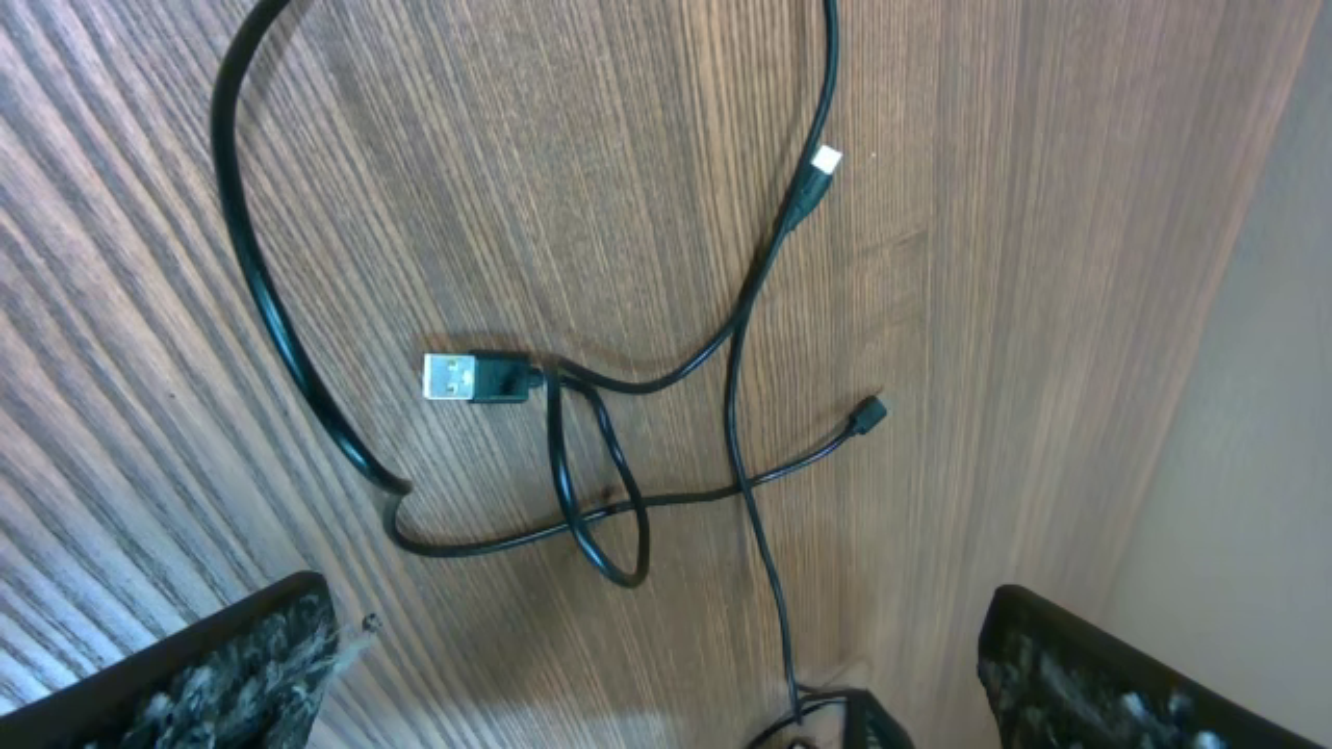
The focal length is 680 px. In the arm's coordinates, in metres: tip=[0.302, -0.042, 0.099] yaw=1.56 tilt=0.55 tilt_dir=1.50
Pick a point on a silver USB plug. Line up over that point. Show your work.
Silver USB plug: pixel (469, 375)
Where the gripper would land: (441, 329)
Offset right in the picture ≈ 0.004 m
Offset up in the picture ≈ -0.013 m
Picture right, in the arm's axes = (cos(yaw), sin(yaw)) = (cos(1.56), sin(1.56)) = (0.011, 1.000)
Picture up, in the arm's axes = (-sin(yaw), cos(yaw)) = (-1.000, 0.011)
Move = offset right × picture right + offset up × picture up = 0.004 × (0.011, 1.000) + (-0.013) × (-1.000, 0.011) = (0.013, 0.004) m
New position = tip + move = (0.302, -0.042) + (0.013, 0.004) = (0.315, -0.038) m
Length of the move = √(0.013² + 0.004²) = 0.014 m
Lined up before moving (within 0.02 m)? 0.014 < 0.02, so yes
